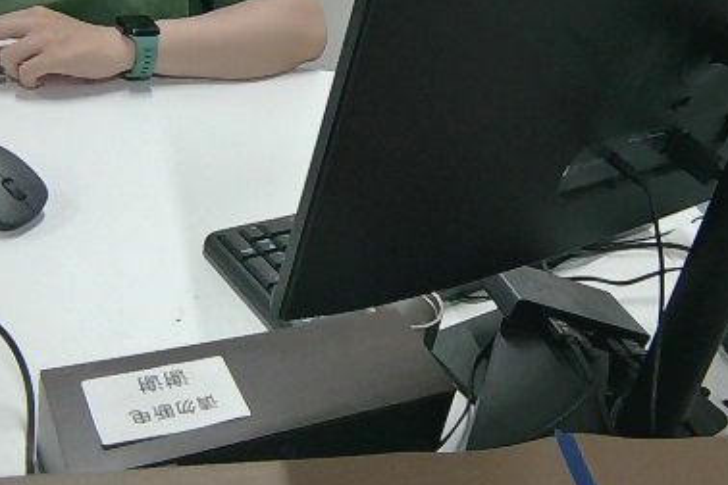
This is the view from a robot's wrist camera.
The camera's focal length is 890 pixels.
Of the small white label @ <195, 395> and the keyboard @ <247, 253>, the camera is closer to the small white label.
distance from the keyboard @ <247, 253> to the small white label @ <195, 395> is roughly 218 millimetres
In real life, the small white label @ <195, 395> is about 77 millimetres long.
